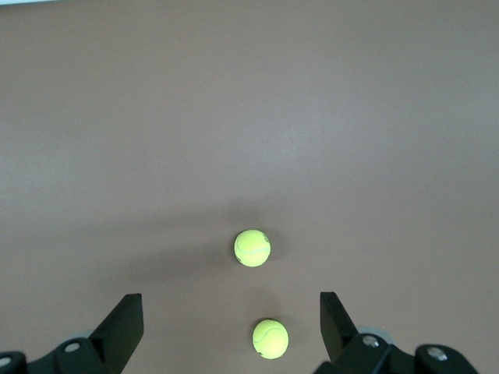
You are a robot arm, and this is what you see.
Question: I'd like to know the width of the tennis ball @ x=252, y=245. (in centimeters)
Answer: 6.3 centimeters

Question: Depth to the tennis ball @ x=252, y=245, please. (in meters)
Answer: 0.537 meters

